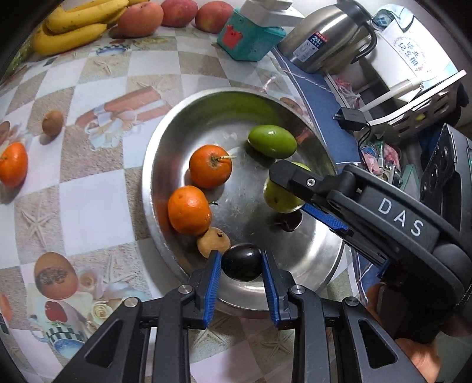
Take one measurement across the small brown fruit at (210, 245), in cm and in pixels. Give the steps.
Real span: about 2.4 cm
Edges: (201, 254), (224, 233)
Apparent span = sqrt((224 - 201)^2 + (254 - 233)^2) = 31 px
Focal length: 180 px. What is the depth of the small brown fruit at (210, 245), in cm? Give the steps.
Distance = focal length * real span / apparent span = 180 * 2.4 / 31 = 13.9 cm
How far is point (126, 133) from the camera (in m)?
0.133
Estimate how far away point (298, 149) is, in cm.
22.6
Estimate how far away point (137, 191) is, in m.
0.132
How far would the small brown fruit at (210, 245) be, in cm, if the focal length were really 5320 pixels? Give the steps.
Distance = focal length * real span / apparent span = 5320 * 2.4 / 31 = 411.9 cm
